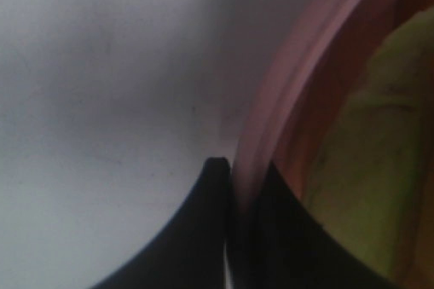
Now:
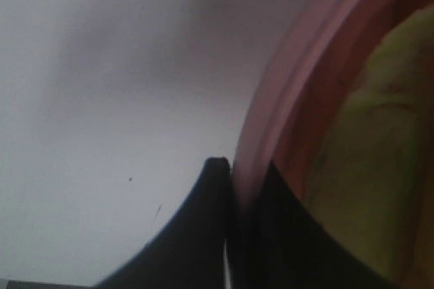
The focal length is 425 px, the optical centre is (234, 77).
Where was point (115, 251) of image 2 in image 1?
out of view
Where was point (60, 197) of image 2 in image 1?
out of view
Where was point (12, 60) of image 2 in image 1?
out of view
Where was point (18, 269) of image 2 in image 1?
out of view
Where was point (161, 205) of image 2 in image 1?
out of view
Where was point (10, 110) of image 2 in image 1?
out of view
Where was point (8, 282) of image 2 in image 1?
out of view
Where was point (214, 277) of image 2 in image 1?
on the gripper
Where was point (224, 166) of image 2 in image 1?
on the gripper
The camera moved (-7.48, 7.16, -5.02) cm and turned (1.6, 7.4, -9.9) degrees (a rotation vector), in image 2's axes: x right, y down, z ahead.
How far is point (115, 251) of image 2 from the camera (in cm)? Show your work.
In image 1: out of view, so can't triangulate
Estimated depth ≈ 22.2 cm
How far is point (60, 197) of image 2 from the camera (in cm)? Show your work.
In image 1: out of view, so can't triangulate
Estimated depth ≈ 20.1 cm
